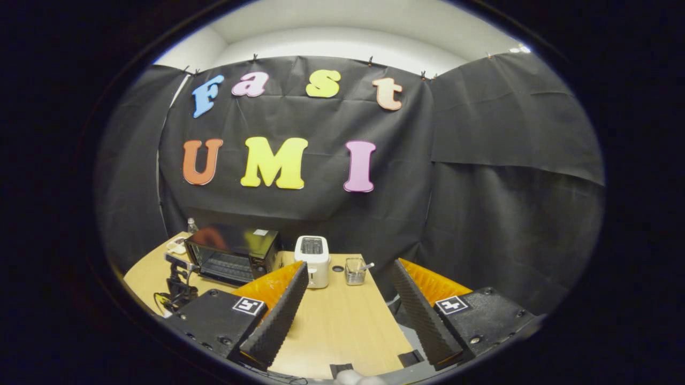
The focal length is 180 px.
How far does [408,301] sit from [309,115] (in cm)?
96.3

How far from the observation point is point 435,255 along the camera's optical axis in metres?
0.83

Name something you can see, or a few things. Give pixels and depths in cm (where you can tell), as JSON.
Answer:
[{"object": "toaster", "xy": [314, 259], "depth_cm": 53.5}, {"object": "oven", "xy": [235, 257]}]

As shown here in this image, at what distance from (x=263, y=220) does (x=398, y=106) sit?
1.07 meters

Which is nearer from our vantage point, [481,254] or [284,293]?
[284,293]

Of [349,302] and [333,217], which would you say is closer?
[349,302]

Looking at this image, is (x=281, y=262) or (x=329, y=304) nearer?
(x=329, y=304)

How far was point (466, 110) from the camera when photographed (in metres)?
0.60

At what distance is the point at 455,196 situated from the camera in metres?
0.75

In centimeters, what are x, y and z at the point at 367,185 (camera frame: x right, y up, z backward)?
(12.7, 6.4, -90.7)

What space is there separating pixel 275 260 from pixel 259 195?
42.9 centimetres

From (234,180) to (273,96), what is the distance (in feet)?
1.92

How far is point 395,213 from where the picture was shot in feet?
3.15

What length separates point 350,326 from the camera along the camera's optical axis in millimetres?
365

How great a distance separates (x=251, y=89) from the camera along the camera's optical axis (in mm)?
732

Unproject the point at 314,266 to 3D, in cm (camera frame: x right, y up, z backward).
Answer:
(-9.9, -26.6, -53.3)

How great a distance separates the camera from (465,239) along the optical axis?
640 mm

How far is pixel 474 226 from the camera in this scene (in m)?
0.60
